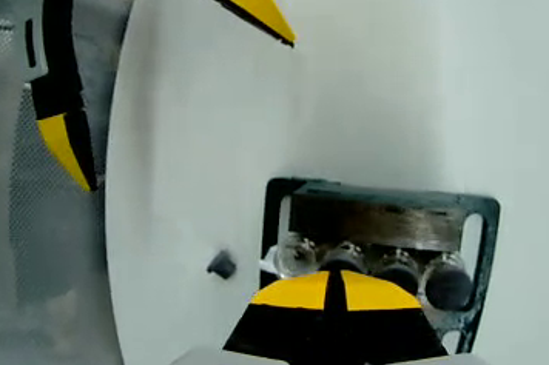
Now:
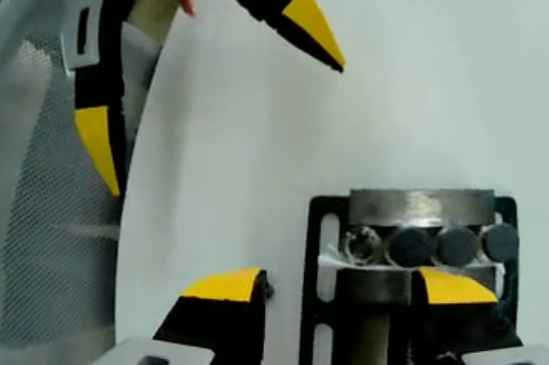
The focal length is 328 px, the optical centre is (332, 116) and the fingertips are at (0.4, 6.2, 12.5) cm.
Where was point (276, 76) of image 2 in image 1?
[240, 43]
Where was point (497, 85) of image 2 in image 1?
[504, 54]
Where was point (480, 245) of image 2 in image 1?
[426, 277]
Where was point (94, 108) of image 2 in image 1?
[52, 117]
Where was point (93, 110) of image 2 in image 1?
[51, 119]
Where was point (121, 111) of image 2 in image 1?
[81, 108]
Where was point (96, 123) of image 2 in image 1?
[56, 131]
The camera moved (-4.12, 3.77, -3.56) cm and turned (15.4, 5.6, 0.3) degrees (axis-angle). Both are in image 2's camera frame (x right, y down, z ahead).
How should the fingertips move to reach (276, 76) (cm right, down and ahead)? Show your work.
Same point in image 1: (240, 43)
Lens distortion: small
Without the rotation = (240, 43) rotated by (-15.4, -5.6, -0.3) degrees = (207, 132)
Shift in x = 207 − 276 = -69 px
Pixels from centre = 207 − 332 = -125 px
Depth = (focal length × move right − pixels from centre × move ahead) ÷ shift = (328 × (-4.12) − (-125) × (-3.56)) ÷ (-69) = (-1351.36 − 445) ÷ (-69) = -1796.36 ÷ (-69) = 26.0 cm
Right of the camera = (x − centre x) × depth ÷ focal length = (276 − 332) × 26.0 ÷ 328 = -4.4 cm
Down from the camera = (y − centre y) × depth ÷ focal length = (76 − 116) × 26.0 ÷ 328 = -3.2 cm
Offset = (right, down, depth) − fingertips = (-4.4, -3.2, 26.0) − (0.4, 6.2, 12.5) = (-4.8, -9.4, 13.5) cm
Between the fingers? no
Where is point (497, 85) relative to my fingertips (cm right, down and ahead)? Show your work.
Same point in image 1: (504, 54)
Lens distortion: noticeable, but triangulation still works here
Without the rotation = (504, 54) rotated by (-15.4, -5.6, -0.3) degrees = (463, 143)
Shift in y = 143 − 85 = 58 px
Pixels from centre = 143 − 116 = 27 px
Depth = (focal length × move down − pixels from centre × move ahead) ÷ shift = (328 × 3.77 − 27 × (-3.56)) ÷ 58 = (1236.56 − (-96.12)) ÷ 58 = 1332.68 ÷ 58 = 23.0 cm
Right of the camera ≈ 12.7 cm
Down from the camera ≈ -2.4 cm
Offset = (right, down, depth) − fingertips = (12.7, -2.4, 23.0) − (0.4, 6.2, 12.5) = (12.3, -8.6, 10.5) cm
Between the fingers? no
